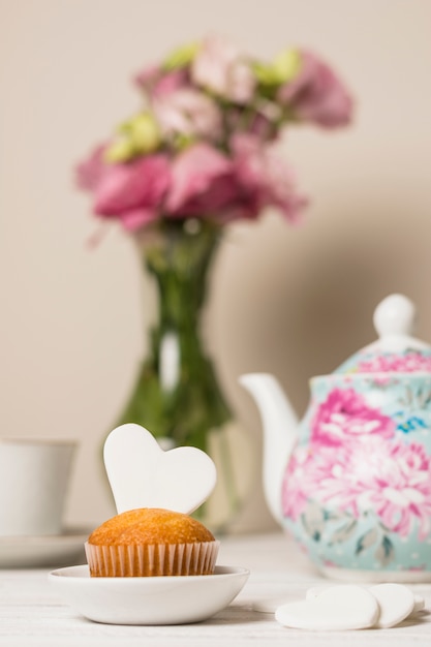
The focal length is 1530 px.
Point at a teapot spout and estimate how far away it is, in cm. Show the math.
Position in the image: (273, 434)
Edge pixels: (267, 373), (281, 524)
Size in the image = √((281 - 267)² + (524 - 373)²) = 152 px
Physical size ≈ 9.9 cm
Depth = focal length · physical size / size in the image = 1530 · 9.9 / 152 = 99.7 cm
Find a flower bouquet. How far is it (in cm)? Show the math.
Position in the image: (197, 198)
Edge pixels: (152, 430), (235, 50)
Size in the image = √((235 - 152)² + (430 - 50)²) = 389 px
Physical size ≈ 31.5 cm
Depth = focal length · physical size / size in the image = 1530 · 31.5 / 389 = 123.9 cm
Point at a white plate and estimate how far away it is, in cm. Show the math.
Position in the image: (148, 596)
Edge pixels: (61, 594), (237, 594)
Size in the image = 237 - 61 = 176 px
Physical size ≈ 7.8 cm
Depth = focal length · physical size / size in the image = 1530 · 7.8 / 176 = 67.8 cm
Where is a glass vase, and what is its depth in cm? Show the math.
Position in the image: (188, 368)
Edge pixels: (166, 222), (213, 529)
Size in the image = √((213 - 166)² + (529 - 222)²) = 311 px
Physical size ≈ 25.1 cm
Depth = focal length · physical size / size in the image = 1530 · 25.1 / 311 = 123.5 cm
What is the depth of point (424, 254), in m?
1.394
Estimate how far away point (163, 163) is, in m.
1.212
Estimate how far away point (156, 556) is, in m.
0.684
